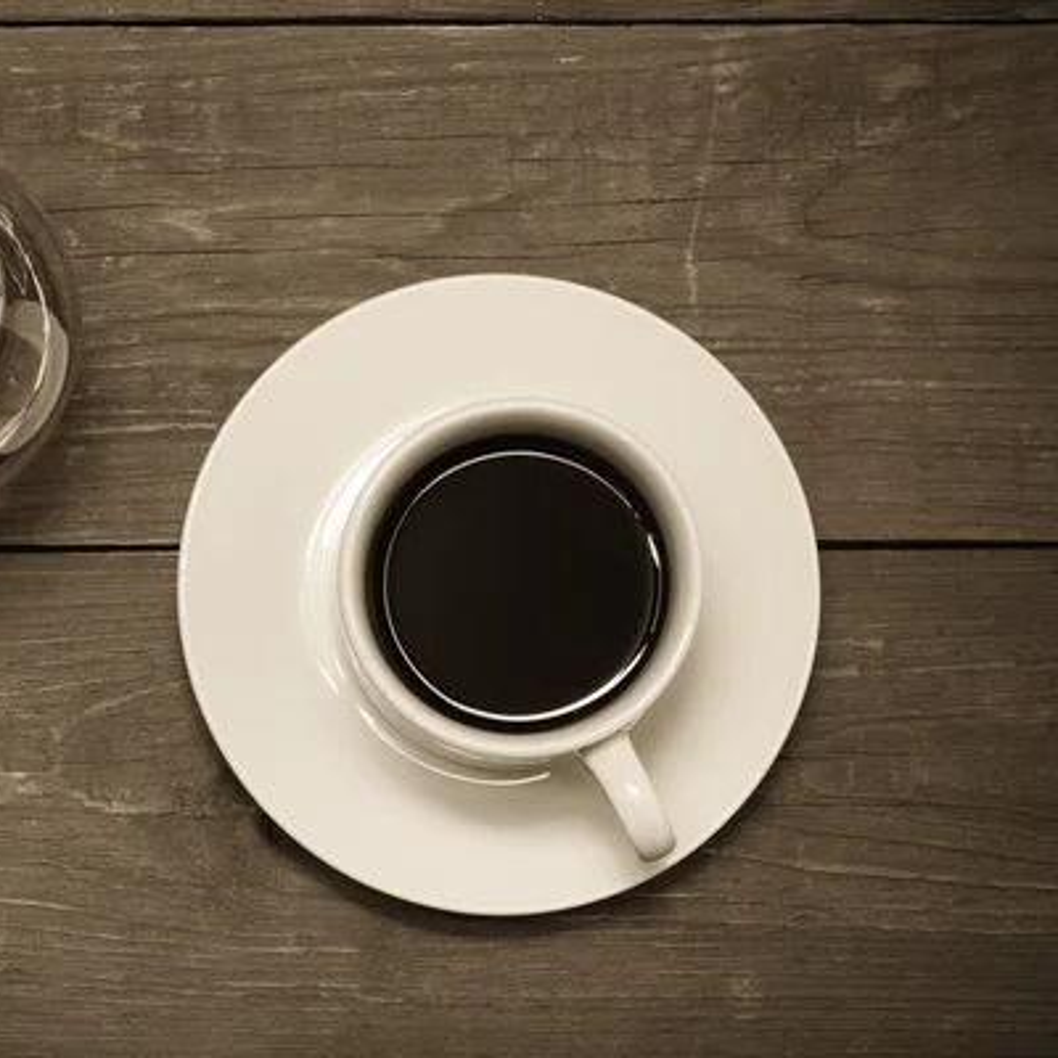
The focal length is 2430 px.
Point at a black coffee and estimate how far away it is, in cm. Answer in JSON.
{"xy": [517, 583], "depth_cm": 54.3}
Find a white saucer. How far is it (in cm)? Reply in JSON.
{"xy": [292, 636], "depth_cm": 55.7}
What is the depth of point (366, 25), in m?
0.597
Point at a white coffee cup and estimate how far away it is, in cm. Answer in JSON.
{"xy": [527, 744], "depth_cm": 52.0}
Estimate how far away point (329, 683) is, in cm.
55.7
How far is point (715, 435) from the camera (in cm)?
55.9
